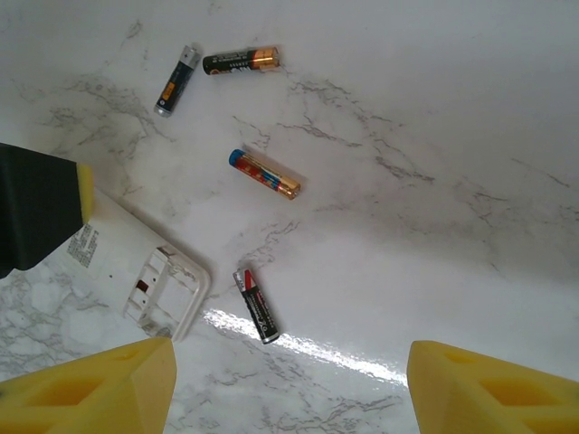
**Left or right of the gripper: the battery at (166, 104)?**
To center on the battery at (166, 104), the arm must translate left.

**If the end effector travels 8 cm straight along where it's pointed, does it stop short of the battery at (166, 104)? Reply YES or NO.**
YES

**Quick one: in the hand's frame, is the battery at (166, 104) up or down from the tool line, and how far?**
For the arm to point straight at the battery at (166, 104), its up/down shift in the gripper's own frame is 4.7 cm up.

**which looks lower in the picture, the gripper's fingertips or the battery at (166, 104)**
The gripper's fingertips are lower in the picture.

